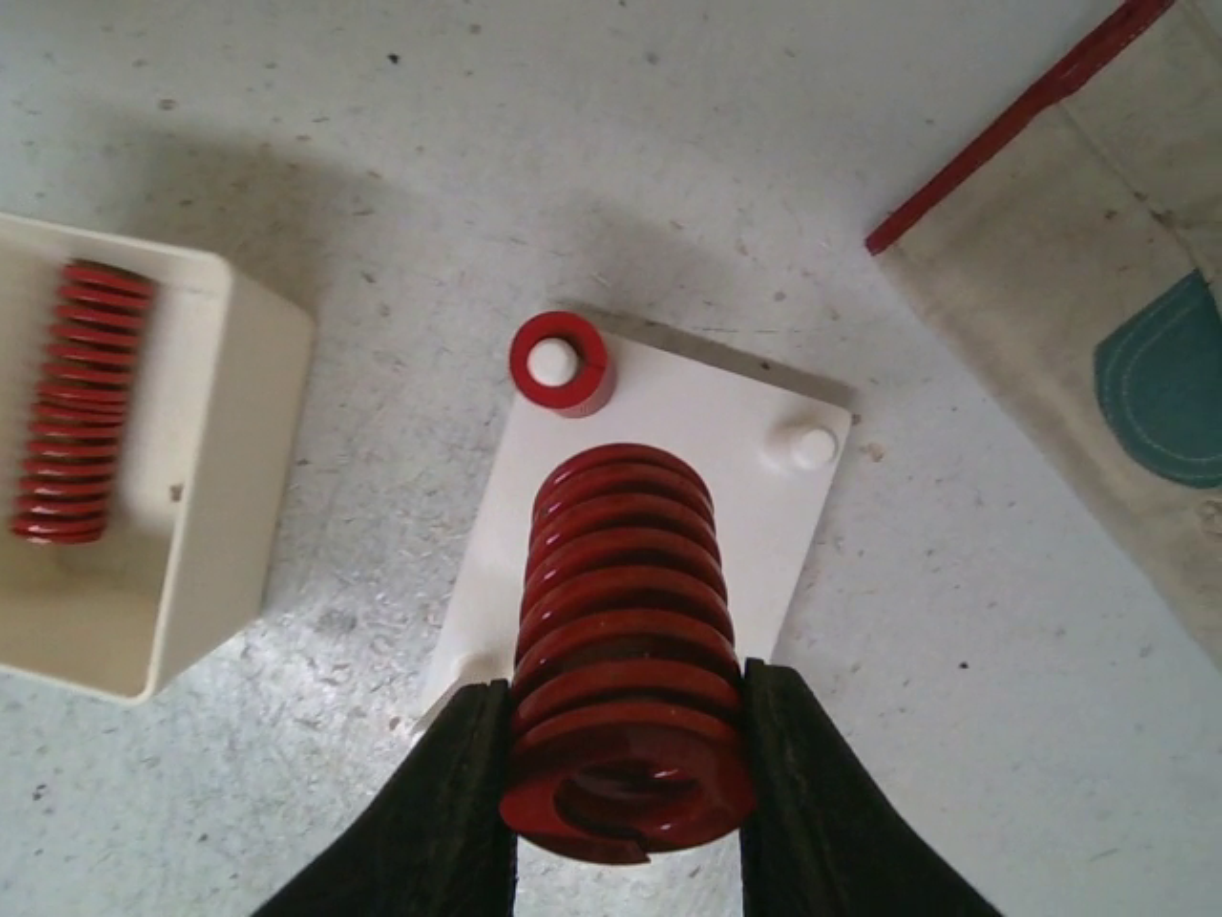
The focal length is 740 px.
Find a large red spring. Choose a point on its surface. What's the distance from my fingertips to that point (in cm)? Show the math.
Where the fingertips would meet: at (612, 711), depth ≈ 9.6 cm
Large red spring: at (625, 759), depth ≈ 7.9 cm
Ahead = object depth - fingertip depth = 7.9 - 9.6 = -1.7 cm
Right of the fingertips ≈ 0.1 cm
Down from the fingertips ≈ -0.1 cm
Total distance = √(ahead² + right² + down²) = √((-1.7)² + 0.1² + (-0.1)²) = 1.7 cm
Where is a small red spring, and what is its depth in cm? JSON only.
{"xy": [79, 419], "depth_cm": 27.9}
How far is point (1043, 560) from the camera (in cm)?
27.6
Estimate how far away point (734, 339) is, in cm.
28.3
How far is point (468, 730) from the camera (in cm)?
7.5
